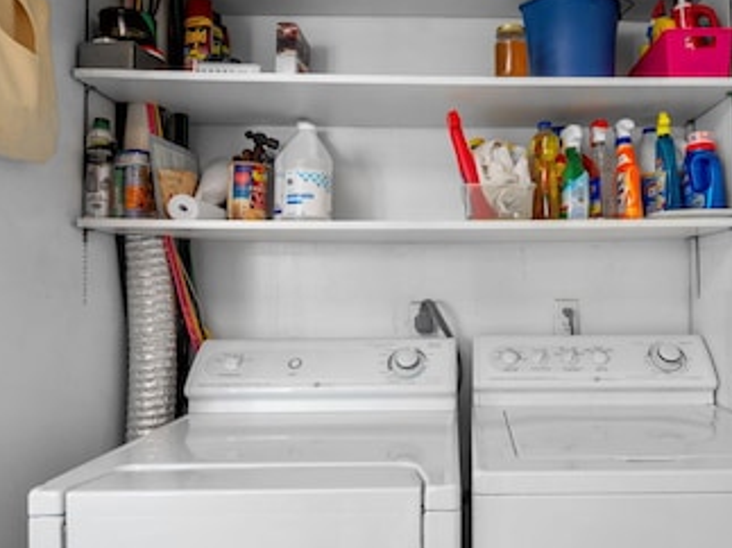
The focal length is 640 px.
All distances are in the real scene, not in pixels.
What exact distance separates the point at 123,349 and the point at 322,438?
787 millimetres

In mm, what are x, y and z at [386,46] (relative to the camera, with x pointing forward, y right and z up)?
(2112, 86, 711)

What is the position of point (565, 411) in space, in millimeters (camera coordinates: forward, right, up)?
(1701, 564, -386)

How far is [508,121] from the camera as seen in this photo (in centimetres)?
197

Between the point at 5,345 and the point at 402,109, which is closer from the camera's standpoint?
the point at 5,345

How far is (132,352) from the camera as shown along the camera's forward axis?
194 cm

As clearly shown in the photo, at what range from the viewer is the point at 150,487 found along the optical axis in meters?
1.15

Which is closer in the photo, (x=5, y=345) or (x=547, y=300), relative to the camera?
(x=5, y=345)

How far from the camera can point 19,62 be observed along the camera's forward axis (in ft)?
4.87

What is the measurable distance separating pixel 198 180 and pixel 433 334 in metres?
0.85

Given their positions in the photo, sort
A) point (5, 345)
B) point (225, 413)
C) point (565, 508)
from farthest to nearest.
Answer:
point (225, 413) > point (5, 345) > point (565, 508)

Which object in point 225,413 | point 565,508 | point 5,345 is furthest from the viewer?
point 225,413

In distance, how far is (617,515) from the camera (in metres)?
1.03

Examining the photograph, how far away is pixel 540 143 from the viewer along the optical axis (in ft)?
5.93

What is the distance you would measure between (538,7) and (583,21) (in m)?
0.13

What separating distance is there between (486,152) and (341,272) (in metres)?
0.60

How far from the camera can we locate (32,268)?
1.62 meters

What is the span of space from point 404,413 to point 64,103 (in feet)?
3.77

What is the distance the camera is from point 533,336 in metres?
1.94

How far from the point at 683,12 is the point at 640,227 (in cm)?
59

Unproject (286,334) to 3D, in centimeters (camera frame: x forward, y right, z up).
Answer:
(210, -23, -20)

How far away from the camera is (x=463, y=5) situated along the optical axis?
2.00m
